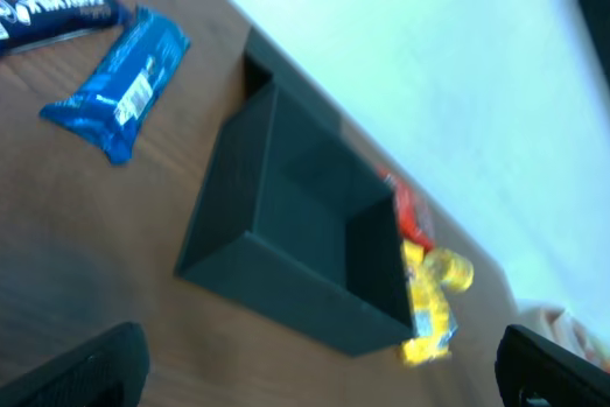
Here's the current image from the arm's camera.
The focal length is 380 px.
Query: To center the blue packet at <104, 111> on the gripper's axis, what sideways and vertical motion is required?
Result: Move the gripper 13.6 centimetres to the left and 2.3 centimetres up.
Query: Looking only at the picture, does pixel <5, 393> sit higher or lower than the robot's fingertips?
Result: Pixel <5, 393> is lower in the picture.
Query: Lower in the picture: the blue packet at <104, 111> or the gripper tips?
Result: The gripper tips are lower in the picture.
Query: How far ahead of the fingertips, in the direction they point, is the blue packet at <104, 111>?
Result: 17.1 centimetres.
